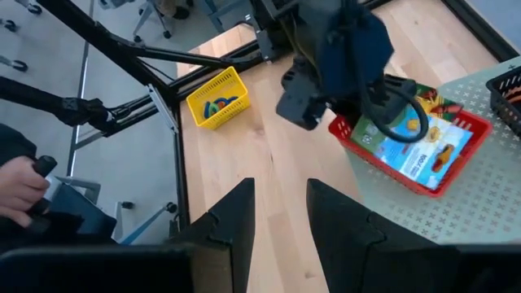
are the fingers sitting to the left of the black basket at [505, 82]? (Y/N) Y
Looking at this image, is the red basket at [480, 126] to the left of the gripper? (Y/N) N
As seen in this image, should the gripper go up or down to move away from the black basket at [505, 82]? down
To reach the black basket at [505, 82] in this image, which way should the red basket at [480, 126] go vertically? up
